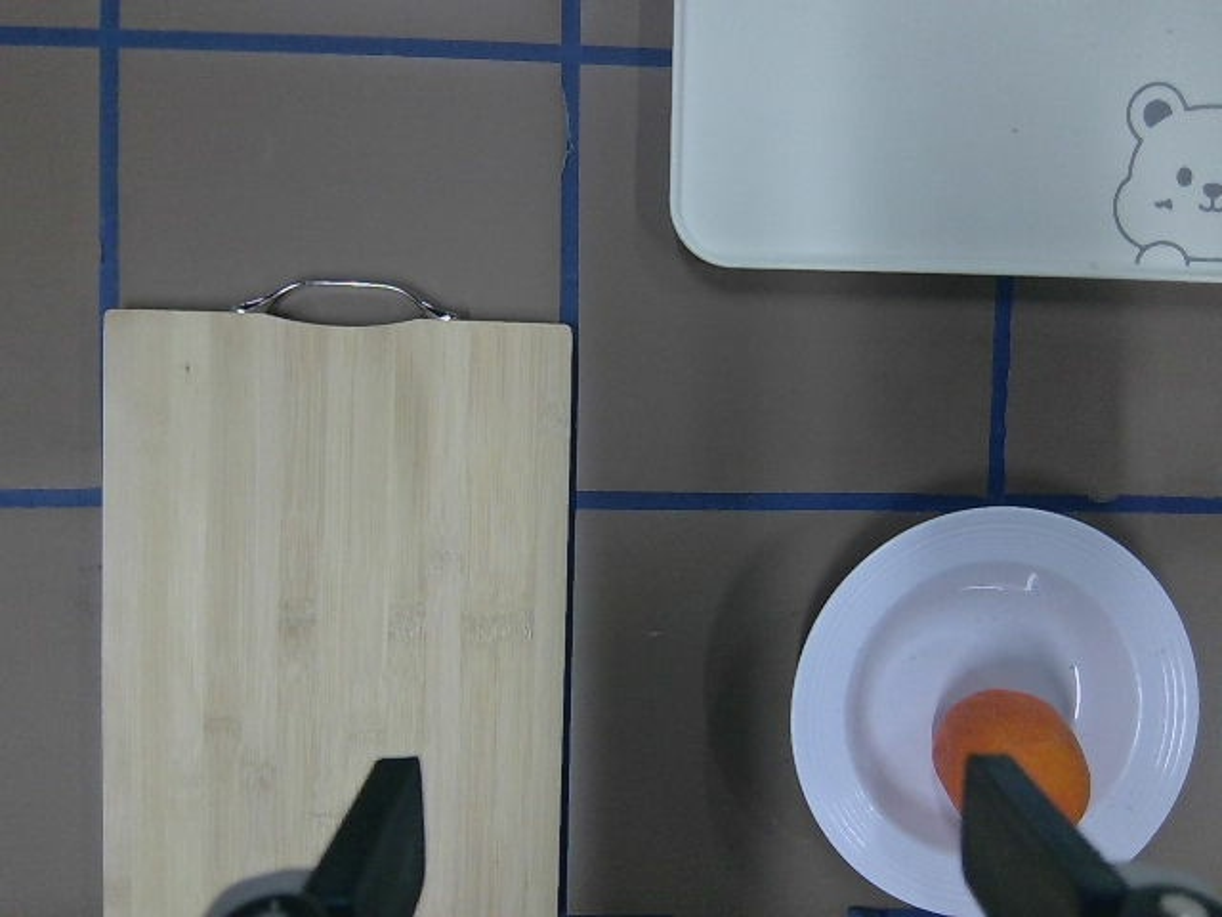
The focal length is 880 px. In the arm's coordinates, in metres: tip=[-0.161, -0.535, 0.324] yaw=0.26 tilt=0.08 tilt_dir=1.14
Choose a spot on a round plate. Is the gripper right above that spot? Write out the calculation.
Round plate: pixel (999, 597)
Going straight down, the gripper lands at: (610, 538)
Error right in the image ≈ 0.215 m
Error up in the image ≈ -0.035 m
Image right, in the arm's axes = (cos(yaw), sin(yaw)) = (cos(0.26), sin(0.26)) = (0.966, 0.257)
Image up, in the arm's axes = (-sin(yaw), cos(yaw)) = (-0.257, 0.966)
Move = error right × image right + error up × image up = 0.215 × (0.966, 0.257) + (-0.035) × (-0.257, 0.966) = (0.217, 0.021) m
New position = tip + move = (-0.161, -0.535) + (0.217, 0.021) = (0.056, -0.514) m
Distance to move = √(0.217² + 0.021²) = 0.218 m
Lined up (within 0.02 m)? 0.218 ≥ 0.02, so no
